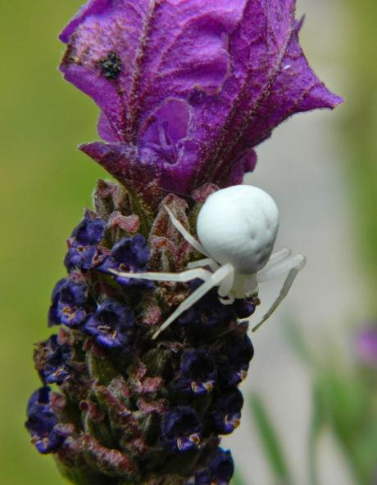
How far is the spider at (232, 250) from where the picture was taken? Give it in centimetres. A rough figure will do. roughly 8 centimetres
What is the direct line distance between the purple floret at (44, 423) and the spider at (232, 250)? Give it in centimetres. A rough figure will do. roughly 2 centimetres
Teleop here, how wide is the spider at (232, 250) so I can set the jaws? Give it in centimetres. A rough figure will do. roughly 1 centimetre
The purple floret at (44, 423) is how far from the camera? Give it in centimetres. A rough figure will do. roughly 8 centimetres
